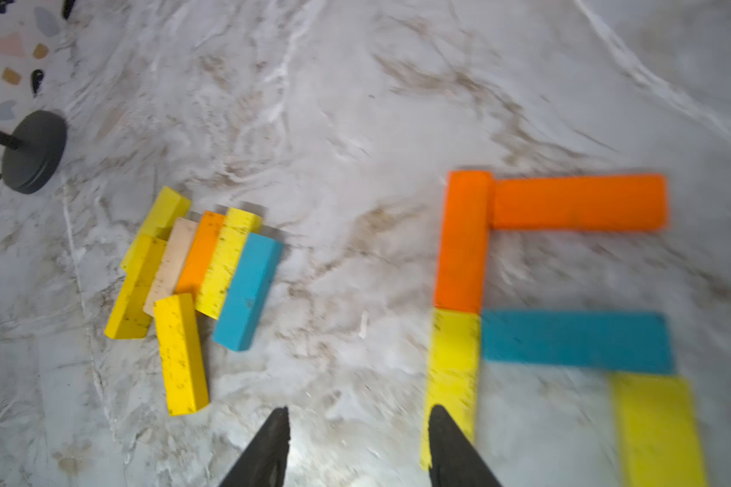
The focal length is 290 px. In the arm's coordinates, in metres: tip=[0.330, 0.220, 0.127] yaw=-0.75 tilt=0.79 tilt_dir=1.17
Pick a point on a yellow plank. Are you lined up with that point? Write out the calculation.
Yellow plank: pixel (452, 368)
Going straight down, the gripper lands at: (415, 383)
Error right in the picture ~ 0.025 m
Error up in the picture ~ 0.011 m
Picture right, in the arm's axes = (cos(yaw), sin(yaw)) = (cos(-0.75), sin(-0.75)) = (0.732, -0.682)
Picture up, in the arm's axes = (-sin(yaw), cos(yaw)) = (0.682, 0.732)
Move = error right * picture right + error up * picture up = 0.025 * (0.732, -0.682) + 0.011 * (0.682, 0.732) = (0.026, -0.009) m
Target = tip + move = (0.330, 0.220) + (0.026, -0.009) = (0.356, 0.211) m
Length of the move = sqrt(0.026**2 + (-0.009)**2) = 0.028 m
Lined up (within 0.02 m)? 0.028 >= 0.02, so no
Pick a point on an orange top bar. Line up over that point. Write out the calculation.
Orange top bar: pixel (578, 201)
Going straight down, the gripper lands at: (415, 383)
Error right in the picture ~ 0.103 m
Error up in the picture ~ 0.102 m
Picture right, in the arm's axes = (cos(yaw), sin(yaw)) = (cos(-0.75), sin(-0.75)) = (0.732, -0.682)
Picture up, in the arm's axes = (-sin(yaw), cos(yaw)) = (0.682, 0.732)
Move = error right * picture right + error up * picture up = 0.103 * (0.732, -0.682) + 0.102 * (0.682, 0.732) = (0.145, 0.004) m
Target = tip + move = (0.330, 0.220) + (0.145, 0.004) = (0.475, 0.224) m
Length of the move = sqrt(0.145**2 + 0.004**2) = 0.145 m
Lined up before the move (within 0.02 m)? 0.145 >= 0.02, so no
